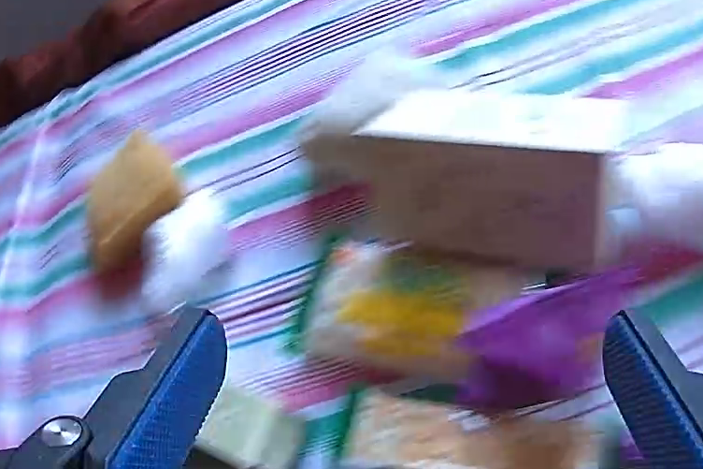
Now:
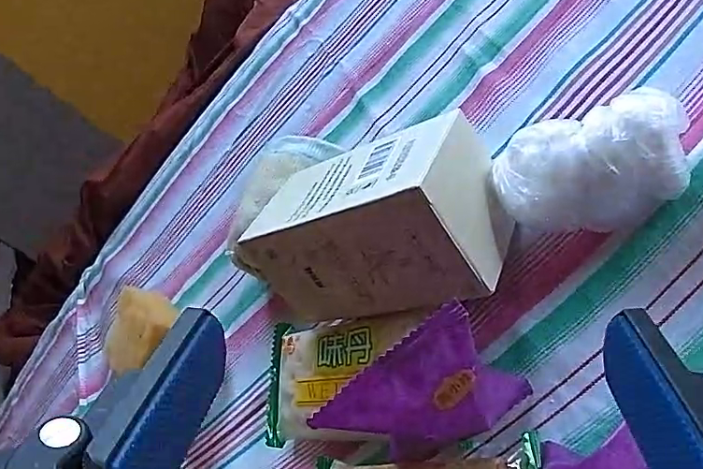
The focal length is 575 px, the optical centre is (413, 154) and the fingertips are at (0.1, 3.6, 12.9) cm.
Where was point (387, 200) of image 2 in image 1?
[562, 154]
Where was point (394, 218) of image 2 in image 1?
[562, 172]
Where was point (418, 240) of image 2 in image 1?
[574, 200]
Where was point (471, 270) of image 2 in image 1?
[593, 246]
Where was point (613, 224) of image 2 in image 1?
out of view
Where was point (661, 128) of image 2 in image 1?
out of view
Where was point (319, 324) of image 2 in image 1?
[381, 245]
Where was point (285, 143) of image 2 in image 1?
[398, 58]
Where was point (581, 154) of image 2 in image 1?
out of view
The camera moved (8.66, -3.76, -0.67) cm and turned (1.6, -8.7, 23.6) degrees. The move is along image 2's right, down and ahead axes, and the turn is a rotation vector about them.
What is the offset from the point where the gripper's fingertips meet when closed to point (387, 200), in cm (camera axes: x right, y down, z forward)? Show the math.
In image 1: (562, 154)
Lens distortion: small
Without the rotation = (562, 154) rotated by (-1.6, 8.7, -23.6) degrees = (647, 89)
Shift in x = 647 − 387 = 260 px
Pixels from centre = 647 − 413 = 234 px
Depth = (focal length × move right − pixels from centre × move ahead) ÷ shift = (575 × 8.66 − 234 × (-0.67)) ÷ 260 = (4979.5 − (-156.78)) ÷ 260 = 5136.28 ÷ 260 = 19.8 cm
Right of the camera = (x − centre x) × depth ÷ focal length = (387 − 413) × 19.8 ÷ 575 = -0.9 cm
Down from the camera = (y − centre y) × depth ÷ focal length = (200 − 154) × 19.8 ÷ 575 = 1.6 cm
Offset = (right, down, depth) − fingertips = (-0.9, 1.6, 19.8) − (0.1, 3.6, 12.9) = (-1.0, -2.0, 6.9) cm
Is that point where the fingertips would close? no
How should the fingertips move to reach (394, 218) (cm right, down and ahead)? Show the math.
In image 1: (562, 172)
Lens distortion: small
Without the rotation = (562, 172) rotated by (-1.6, 8.7, -23.6) degrees = (655, 106)
Shift in x = 655 − 394 = 261 px
Pixels from centre = 655 − 413 = 242 px
Depth = (focal length × move right − pixels from centre × move ahead) ÷ shift = (575 × 8.66 − 242 × (-0.67)) ÷ 261 = (4979.5 − (-162.14)) ÷ 261 = 5141.64 ÷ 261 = 19.7 cm
Right of the camera = (x − centre x) × depth ÷ focal length = (394 − 413) × 19.7 ÷ 575 = -0.7 cm
Down from the camera = (y − centre y) × depth ÷ focal length = (218 − 154) × 19.7 ÷ 575 = 2.2 cm
Offset = (right, down, depth) − fingertips = (-0.7, 2.2, 19.7) − (0.1, 3.6, 12.9) = (-0.8, -1.4, 6.8) cm
Is that point where the fingertips would close? no
